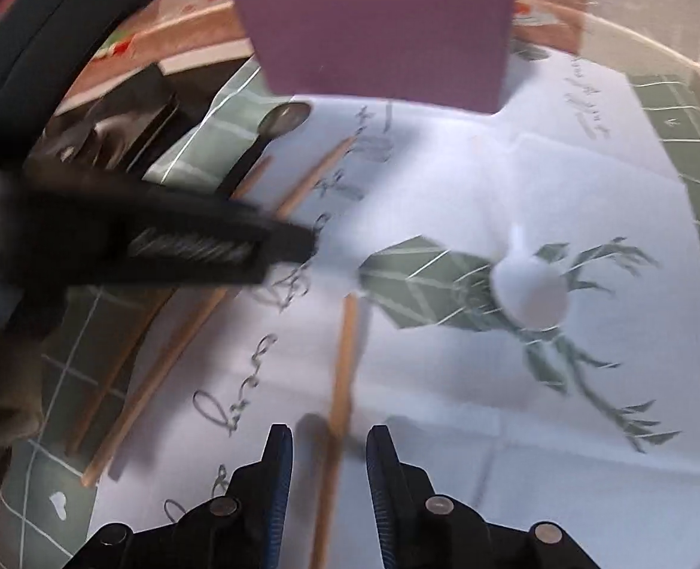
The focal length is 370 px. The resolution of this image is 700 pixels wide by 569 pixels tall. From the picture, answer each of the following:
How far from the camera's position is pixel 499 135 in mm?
211

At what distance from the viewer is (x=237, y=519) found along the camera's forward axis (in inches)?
2.48

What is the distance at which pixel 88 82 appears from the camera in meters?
0.441

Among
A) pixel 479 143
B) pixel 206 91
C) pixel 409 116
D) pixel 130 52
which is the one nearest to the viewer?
pixel 479 143

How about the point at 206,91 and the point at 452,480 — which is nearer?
the point at 452,480

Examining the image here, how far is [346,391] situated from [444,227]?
3.69 inches

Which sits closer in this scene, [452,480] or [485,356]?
[452,480]

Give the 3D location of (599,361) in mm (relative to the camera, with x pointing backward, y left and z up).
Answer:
(-132, -110, -29)

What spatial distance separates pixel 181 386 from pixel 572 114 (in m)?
0.311

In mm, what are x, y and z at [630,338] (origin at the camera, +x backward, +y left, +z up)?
(-135, -132, -19)

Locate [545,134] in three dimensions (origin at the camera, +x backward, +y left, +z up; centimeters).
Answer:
(-20.9, -13.2, 10.6)

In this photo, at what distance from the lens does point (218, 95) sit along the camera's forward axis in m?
0.260

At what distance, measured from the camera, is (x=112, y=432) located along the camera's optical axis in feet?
0.454

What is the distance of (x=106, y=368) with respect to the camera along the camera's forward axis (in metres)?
0.156

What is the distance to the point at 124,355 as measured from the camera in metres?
0.158

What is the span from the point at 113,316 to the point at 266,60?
0.685ft

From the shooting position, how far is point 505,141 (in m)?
0.207

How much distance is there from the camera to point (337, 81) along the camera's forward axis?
23.9cm

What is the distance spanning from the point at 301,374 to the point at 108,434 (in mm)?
103

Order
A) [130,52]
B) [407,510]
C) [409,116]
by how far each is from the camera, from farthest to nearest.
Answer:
1. [130,52]
2. [409,116]
3. [407,510]

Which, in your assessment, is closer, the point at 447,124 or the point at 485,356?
the point at 485,356

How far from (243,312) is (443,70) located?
194 mm

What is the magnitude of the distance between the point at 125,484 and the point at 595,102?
16.19 inches
